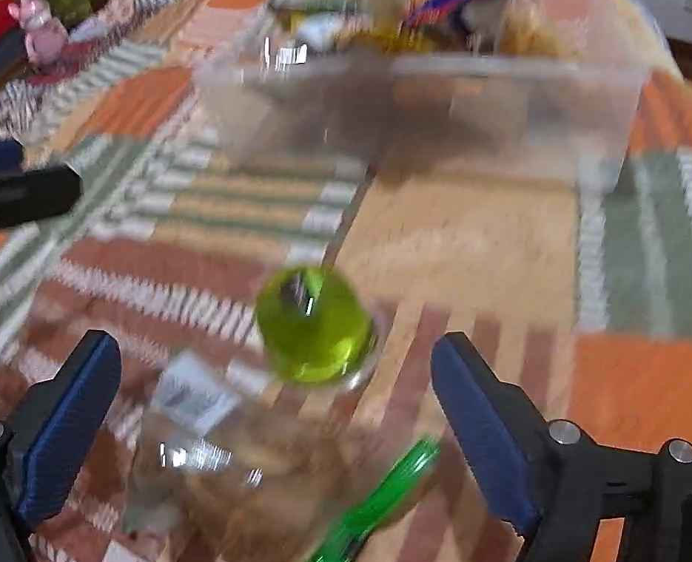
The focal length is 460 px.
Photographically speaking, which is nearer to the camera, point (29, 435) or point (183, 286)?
point (29, 435)

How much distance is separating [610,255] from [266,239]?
18.2 centimetres

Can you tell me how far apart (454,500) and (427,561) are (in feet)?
0.078

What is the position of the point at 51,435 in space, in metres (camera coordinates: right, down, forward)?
(-0.052, 0.030, 0.068)

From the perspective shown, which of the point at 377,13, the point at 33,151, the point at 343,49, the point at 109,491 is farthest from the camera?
the point at 33,151

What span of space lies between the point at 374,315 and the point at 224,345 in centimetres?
7.0

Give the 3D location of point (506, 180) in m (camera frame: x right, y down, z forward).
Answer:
(0.091, -0.054, 0.242)

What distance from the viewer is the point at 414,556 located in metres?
0.135

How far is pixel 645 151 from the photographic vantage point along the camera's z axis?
22.8 cm

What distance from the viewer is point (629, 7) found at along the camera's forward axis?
1.486 feet

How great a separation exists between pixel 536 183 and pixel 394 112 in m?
0.088

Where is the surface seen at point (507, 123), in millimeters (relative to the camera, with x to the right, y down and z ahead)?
(85, -77, 214)

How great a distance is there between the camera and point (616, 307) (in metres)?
0.182

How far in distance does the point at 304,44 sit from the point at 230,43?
0.201 feet

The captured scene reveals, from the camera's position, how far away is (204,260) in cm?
24.4

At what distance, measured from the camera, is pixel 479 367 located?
3.92 inches

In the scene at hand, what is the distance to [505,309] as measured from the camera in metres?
0.194

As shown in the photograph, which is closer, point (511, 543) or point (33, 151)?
point (511, 543)

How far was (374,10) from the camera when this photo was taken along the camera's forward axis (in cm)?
28.9

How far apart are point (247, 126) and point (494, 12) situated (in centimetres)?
16.8

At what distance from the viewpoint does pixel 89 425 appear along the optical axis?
0.083 meters

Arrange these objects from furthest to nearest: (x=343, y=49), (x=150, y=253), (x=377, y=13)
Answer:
(x=377, y=13) > (x=150, y=253) > (x=343, y=49)

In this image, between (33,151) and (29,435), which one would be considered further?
(33,151)
